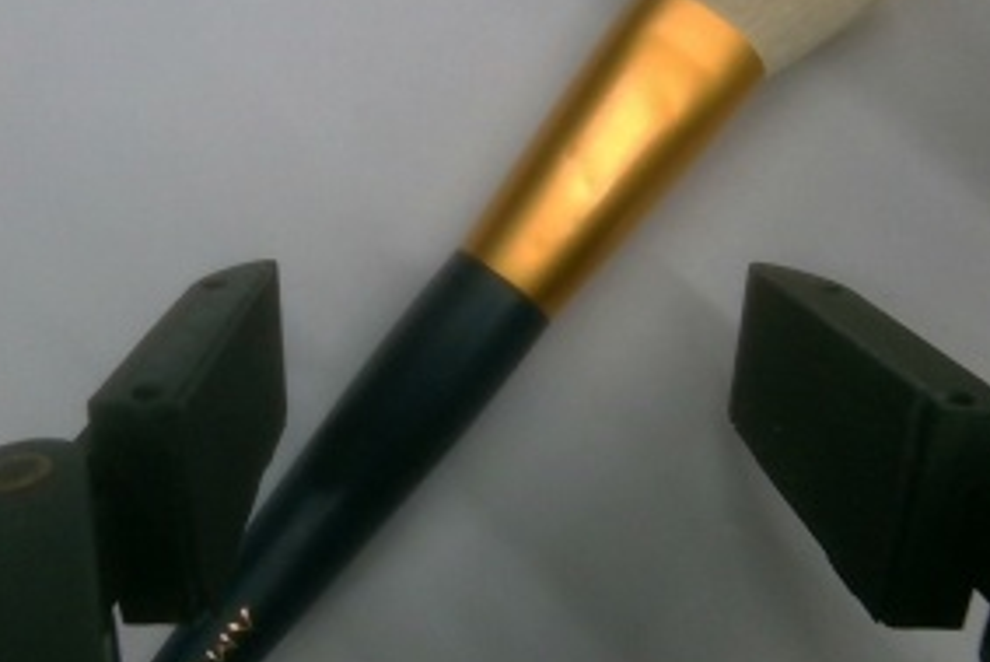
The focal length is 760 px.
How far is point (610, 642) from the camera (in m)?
0.105
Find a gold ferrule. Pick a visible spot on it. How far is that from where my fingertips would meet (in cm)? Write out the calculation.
Where the fingertips would meet: at (499, 318), depth ≈ 11.2 cm
Gold ferrule: at (673, 68), depth ≈ 9.7 cm
Forward = object depth − fingertip depth = 9.7 − 11.2 = -1.5 cm
Right of the fingertips ≈ 2.1 cm
Down from the fingertips ≈ -3.3 cm
Straight-line distance = √(forward² + right² + down²) = √((-1.5)² + 2.1² + (-3.3)²) = 4.2 cm
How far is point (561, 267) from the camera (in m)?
0.097
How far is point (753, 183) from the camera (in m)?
0.112
